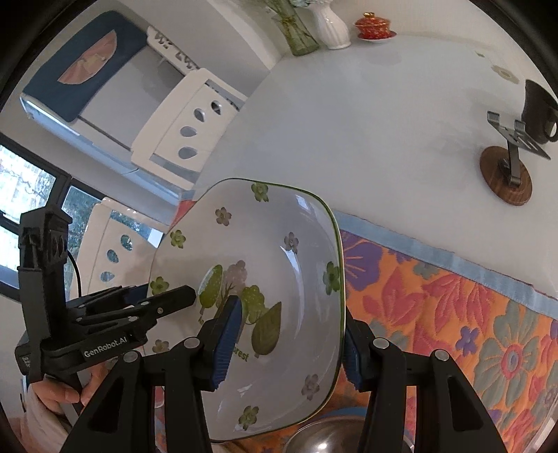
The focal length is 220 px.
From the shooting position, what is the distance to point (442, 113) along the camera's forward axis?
0.221 meters

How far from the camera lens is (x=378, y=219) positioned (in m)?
0.235

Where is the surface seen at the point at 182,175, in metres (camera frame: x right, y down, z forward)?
(-0.261, -0.188, 0.510)

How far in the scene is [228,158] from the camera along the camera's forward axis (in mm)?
431

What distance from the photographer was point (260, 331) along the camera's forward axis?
0.150 metres

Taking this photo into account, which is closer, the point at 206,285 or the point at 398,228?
the point at 206,285

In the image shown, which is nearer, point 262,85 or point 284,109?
point 284,109

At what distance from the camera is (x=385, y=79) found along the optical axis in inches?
11.61

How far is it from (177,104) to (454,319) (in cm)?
71.8

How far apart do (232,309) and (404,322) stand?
0.174m

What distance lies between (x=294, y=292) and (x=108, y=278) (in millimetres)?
667

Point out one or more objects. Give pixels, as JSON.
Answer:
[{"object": "dark cup", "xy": [537, 111]}]

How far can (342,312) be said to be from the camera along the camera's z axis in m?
0.098

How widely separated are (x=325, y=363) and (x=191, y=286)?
15.0 centimetres

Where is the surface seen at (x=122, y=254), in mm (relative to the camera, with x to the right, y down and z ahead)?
(-492, 27, 539)

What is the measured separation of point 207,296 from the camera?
0.186m

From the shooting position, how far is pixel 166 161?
0.475 m
